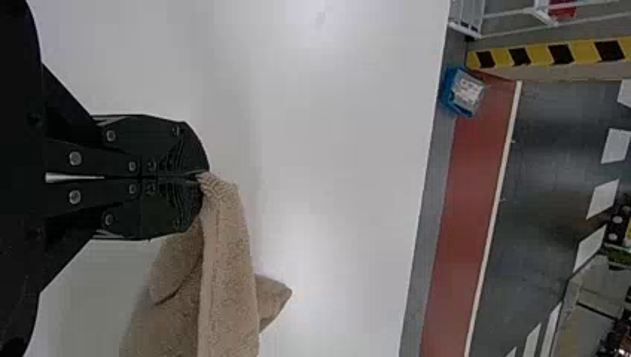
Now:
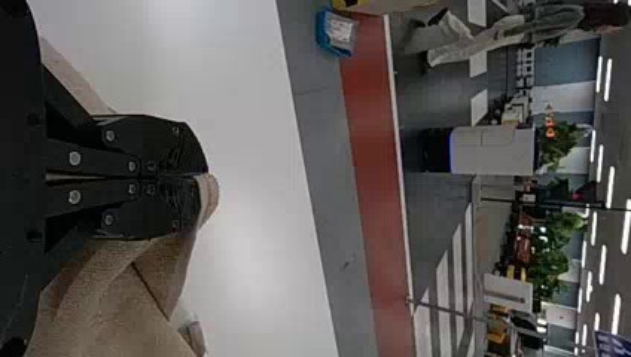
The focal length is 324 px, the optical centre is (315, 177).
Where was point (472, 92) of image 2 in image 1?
[598, 180]
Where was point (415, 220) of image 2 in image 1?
[489, 303]
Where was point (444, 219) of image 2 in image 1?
[523, 311]
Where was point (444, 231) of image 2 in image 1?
[519, 327]
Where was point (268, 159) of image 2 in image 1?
[383, 245]
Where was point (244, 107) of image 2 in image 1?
[378, 193]
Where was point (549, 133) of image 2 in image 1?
out of view
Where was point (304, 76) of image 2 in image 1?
hidden
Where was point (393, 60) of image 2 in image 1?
[514, 129]
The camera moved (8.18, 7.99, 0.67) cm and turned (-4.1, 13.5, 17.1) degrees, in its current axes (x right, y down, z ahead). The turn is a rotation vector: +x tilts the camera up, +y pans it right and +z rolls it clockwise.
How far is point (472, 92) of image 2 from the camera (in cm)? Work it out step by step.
Same point in image 1: (598, 180)
Lens distortion: small
With the camera's turn undone = (598, 180) rotated by (4.1, -13.5, -17.1) degrees = (475, 97)
Disparity in y = 97 - 92 = 5 px, too small to triangulate
Depth by eye: about 604.8 cm
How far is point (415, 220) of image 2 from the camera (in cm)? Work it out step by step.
Same point in image 1: (489, 303)
Lens distortion: small
With the camera's turn undone = (489, 303) rotated by (4.1, -13.5, -17.1) degrees = (421, 227)
Disparity in y = 227 - 220 = 7 px, too small to triangulate
Depth by eye: about 360.5 cm
